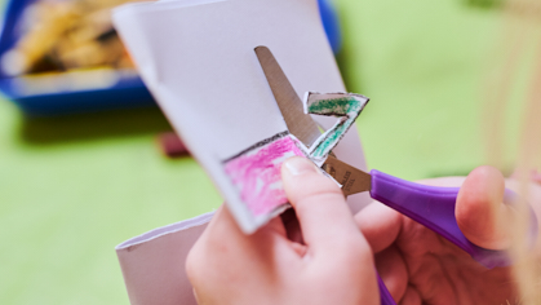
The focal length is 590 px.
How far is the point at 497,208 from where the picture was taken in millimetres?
294

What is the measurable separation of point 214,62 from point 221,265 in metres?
0.09

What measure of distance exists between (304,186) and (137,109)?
36cm

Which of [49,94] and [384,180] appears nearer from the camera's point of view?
[384,180]

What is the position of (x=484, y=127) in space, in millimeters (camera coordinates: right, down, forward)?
(118, -14, 314)

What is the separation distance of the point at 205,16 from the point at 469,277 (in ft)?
0.81

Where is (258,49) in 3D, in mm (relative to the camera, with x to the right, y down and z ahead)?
(-5, -48, 272)

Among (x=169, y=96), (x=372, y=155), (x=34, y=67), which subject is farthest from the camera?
(x=34, y=67)

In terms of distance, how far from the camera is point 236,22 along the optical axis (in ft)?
0.87

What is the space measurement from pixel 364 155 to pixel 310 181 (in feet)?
0.21

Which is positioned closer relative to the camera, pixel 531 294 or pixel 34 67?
pixel 531 294

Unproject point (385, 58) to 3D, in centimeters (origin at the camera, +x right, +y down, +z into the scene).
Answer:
(12, -10, 59)

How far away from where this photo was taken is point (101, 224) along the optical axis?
0.49 metres

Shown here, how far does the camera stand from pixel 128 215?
492 millimetres

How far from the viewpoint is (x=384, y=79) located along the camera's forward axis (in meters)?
0.57

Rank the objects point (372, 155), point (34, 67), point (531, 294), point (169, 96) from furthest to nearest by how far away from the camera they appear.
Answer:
point (34, 67), point (372, 155), point (531, 294), point (169, 96)

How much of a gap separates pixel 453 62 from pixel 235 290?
0.39 metres

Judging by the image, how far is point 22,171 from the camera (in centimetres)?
55

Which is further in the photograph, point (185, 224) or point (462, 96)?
point (462, 96)

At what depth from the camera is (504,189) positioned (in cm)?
30

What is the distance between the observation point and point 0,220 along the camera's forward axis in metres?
0.50

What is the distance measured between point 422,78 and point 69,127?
1.13ft

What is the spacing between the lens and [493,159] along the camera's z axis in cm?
31
